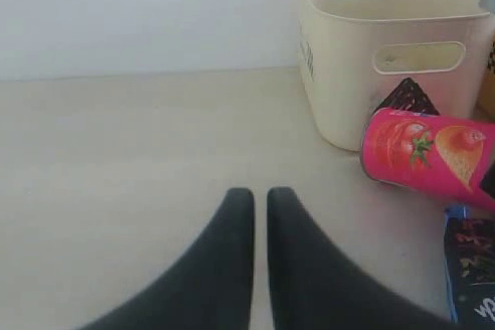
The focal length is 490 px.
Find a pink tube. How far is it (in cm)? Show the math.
Location: (433, 155)
Endpoints: (469, 203), (492, 124)
Size in the image = sqrt((492 - 469)^2 + (203 - 124)^2) = 82 px
True size ≈ 5.5 cm
Distance from the camera = focal length * true size / size in the image = 490 * 5.5 / 82 = 32.9 cm
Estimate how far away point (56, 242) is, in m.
0.390
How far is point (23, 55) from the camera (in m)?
0.630
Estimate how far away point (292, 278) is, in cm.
7.5
